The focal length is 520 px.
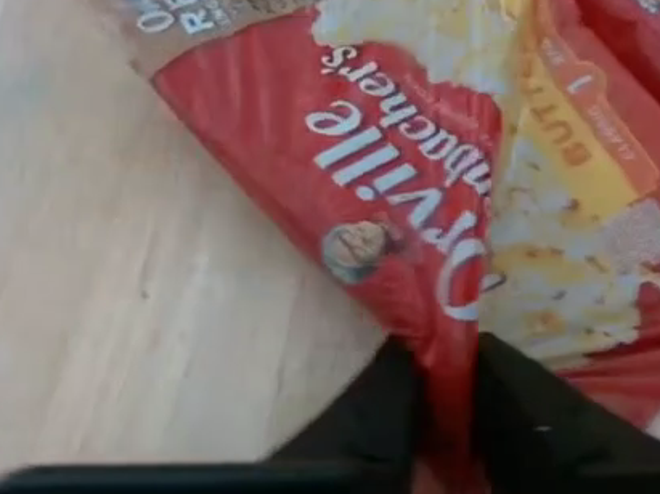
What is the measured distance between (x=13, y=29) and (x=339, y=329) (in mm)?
92

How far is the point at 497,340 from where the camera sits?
0.314 ft

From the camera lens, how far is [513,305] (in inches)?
4.00

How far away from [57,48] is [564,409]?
0.121m

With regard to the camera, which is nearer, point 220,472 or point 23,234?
point 220,472

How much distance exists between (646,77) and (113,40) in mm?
120

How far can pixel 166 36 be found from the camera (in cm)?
11.4

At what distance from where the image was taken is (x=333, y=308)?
10.4cm

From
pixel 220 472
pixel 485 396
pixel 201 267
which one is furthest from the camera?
pixel 201 267

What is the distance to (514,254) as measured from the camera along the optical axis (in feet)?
0.339

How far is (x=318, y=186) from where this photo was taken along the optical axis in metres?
0.102

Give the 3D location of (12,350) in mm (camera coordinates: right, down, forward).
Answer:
(-58, 19, 102)

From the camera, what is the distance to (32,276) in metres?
0.106

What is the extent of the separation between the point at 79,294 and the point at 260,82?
0.180 ft

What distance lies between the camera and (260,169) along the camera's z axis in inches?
4.08

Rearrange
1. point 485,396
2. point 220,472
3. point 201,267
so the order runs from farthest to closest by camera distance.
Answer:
point 201,267
point 485,396
point 220,472

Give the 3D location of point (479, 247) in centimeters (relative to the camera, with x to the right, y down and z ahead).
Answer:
(2.8, 0.0, 9.6)

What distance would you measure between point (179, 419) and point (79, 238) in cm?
4.1

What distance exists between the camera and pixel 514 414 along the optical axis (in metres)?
0.073

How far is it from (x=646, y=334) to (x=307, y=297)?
69 mm

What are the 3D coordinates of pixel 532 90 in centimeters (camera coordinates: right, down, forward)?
(4.5, -3.5, 11.1)

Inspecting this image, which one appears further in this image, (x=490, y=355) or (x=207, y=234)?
(x=207, y=234)

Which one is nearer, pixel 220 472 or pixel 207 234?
pixel 220 472
